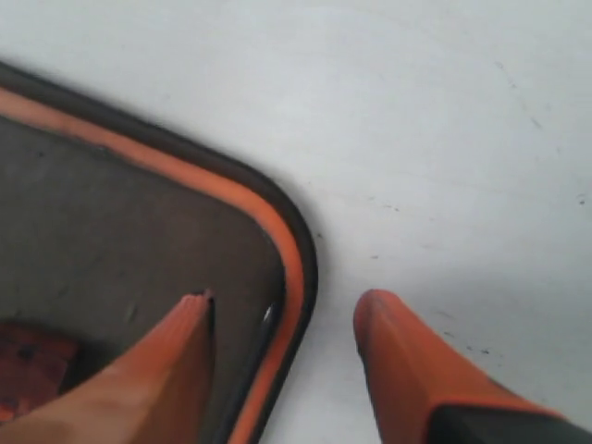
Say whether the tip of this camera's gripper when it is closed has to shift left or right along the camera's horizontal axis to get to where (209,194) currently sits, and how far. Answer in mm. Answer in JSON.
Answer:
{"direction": "left", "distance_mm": 26}

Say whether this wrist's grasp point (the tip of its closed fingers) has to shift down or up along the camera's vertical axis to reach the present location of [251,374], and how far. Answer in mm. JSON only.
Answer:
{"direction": "down", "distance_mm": 26}

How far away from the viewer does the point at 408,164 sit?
0.507ft

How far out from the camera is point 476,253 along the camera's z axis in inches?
6.49

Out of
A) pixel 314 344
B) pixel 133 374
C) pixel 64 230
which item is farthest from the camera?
pixel 314 344

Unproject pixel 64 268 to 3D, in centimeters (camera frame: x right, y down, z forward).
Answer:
(-7.1, 2.0, 14.1)

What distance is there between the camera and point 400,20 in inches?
5.74

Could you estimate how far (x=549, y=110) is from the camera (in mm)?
160

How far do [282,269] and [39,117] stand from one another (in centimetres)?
8.4

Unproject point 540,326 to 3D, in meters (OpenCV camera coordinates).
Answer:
(0.093, 0.047, 0.175)

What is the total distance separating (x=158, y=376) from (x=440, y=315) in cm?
11.8

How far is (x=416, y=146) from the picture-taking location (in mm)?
154

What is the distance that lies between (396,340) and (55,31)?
4.80 inches

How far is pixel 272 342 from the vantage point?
0.482ft

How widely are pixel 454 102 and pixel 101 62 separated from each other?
0.112m

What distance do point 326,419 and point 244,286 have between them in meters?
0.059

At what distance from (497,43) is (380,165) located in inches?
2.18

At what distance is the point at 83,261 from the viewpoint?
142mm

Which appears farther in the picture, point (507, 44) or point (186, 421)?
point (507, 44)

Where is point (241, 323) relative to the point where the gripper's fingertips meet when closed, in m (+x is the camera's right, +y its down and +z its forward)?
(-0.017, 0.009, 0.033)

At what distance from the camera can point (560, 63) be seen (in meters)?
0.158

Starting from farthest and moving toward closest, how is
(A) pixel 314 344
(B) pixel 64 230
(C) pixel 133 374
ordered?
1. (A) pixel 314 344
2. (B) pixel 64 230
3. (C) pixel 133 374

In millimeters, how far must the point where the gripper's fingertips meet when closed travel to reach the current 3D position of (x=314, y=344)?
44

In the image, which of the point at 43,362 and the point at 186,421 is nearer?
the point at 186,421

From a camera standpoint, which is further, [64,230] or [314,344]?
[314,344]

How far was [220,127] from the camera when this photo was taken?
14.2 centimetres

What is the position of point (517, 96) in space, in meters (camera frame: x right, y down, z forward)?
(0.076, -0.036, 0.157)
